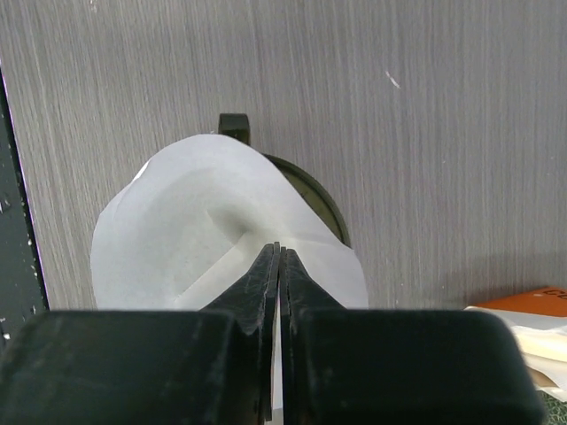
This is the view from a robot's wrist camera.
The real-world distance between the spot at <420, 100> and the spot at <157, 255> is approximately 34.5cm.
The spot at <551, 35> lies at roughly 41.0cm from the camera.
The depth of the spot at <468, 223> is 42.3cm.
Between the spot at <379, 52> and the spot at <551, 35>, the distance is 22.5cm.
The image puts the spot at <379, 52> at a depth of 36.8cm.
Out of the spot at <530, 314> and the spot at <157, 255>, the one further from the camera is the spot at <530, 314>.
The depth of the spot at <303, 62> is 35.2cm.
